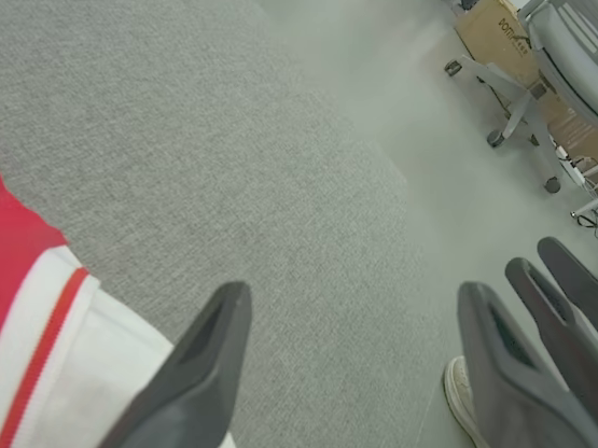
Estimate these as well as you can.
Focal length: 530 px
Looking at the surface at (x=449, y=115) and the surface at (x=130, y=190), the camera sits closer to the surface at (x=130, y=190).
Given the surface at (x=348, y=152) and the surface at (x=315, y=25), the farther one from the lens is the surface at (x=315, y=25).
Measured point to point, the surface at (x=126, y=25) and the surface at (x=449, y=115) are one hundred eighty-nine centimetres apart.
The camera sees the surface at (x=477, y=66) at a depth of two hundred forty-nine centimetres.
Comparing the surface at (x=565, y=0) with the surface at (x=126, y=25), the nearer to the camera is the surface at (x=126, y=25).
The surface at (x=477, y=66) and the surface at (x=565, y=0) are fifty-seven centimetres apart.
